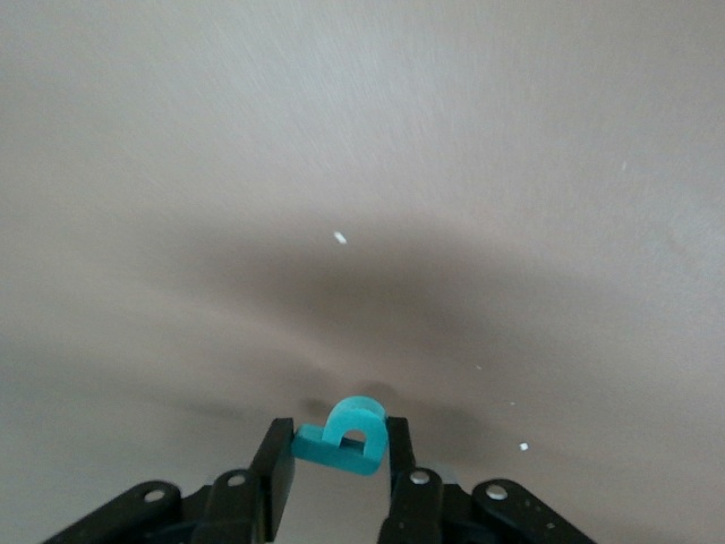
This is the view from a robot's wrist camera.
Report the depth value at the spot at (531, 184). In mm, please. 167
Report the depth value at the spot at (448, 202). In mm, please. 168
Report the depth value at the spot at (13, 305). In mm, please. 174
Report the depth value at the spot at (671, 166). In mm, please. 166
